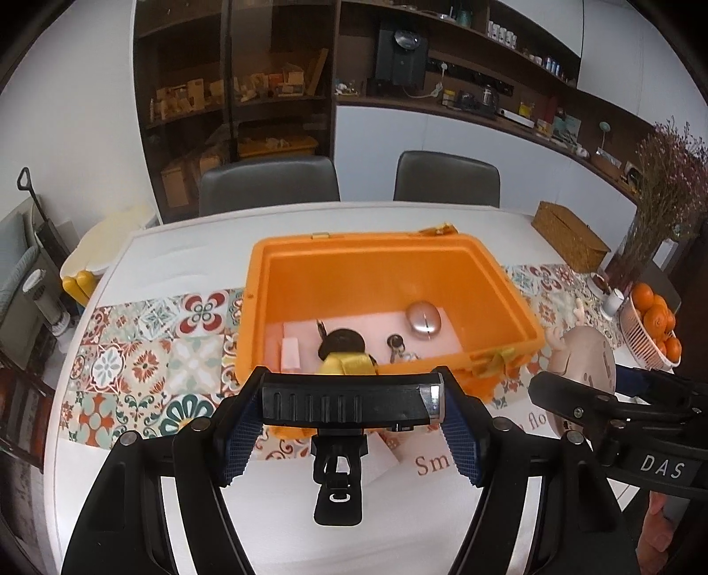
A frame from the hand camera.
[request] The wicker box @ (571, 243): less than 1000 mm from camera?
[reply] yes
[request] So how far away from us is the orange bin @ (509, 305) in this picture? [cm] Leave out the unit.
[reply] 27.6
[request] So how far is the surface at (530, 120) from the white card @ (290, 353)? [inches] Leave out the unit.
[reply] 71.2
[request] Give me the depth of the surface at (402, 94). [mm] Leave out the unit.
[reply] 1141
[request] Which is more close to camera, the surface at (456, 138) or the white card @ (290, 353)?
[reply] white card @ (290, 353)
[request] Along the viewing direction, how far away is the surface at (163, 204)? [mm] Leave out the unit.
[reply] 1038
